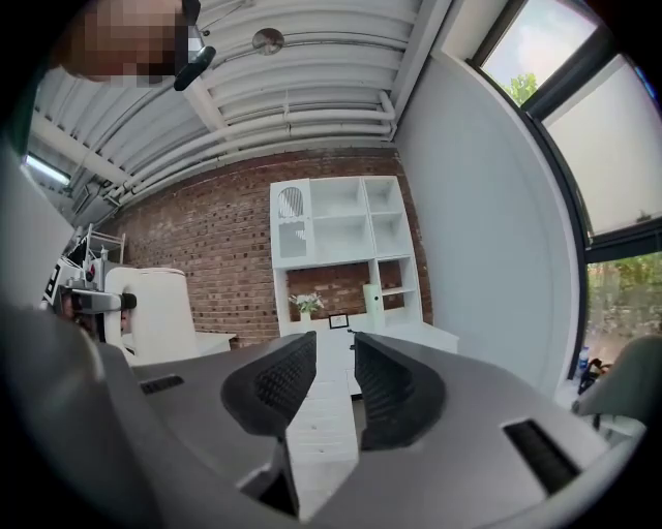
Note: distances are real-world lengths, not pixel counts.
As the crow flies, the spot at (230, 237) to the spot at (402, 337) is 171cm.
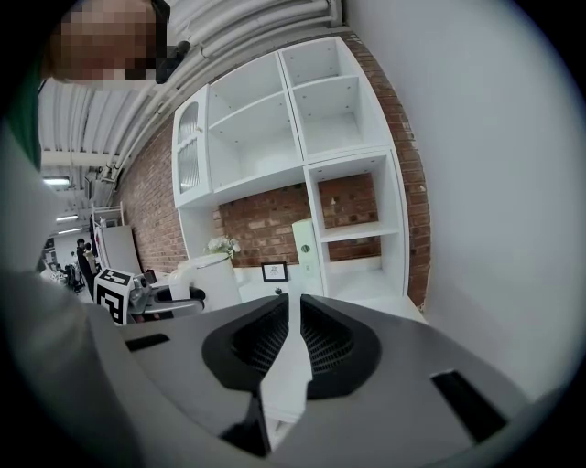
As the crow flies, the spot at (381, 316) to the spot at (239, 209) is 94cm.
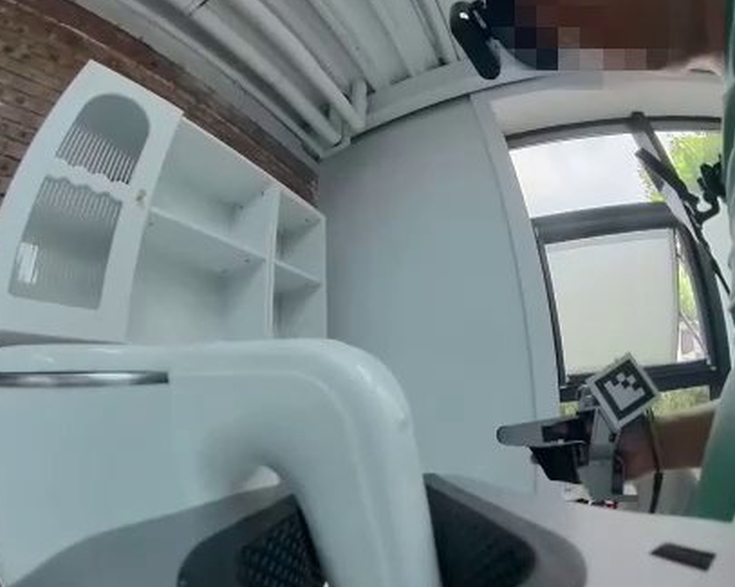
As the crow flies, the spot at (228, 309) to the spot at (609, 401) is 104cm.
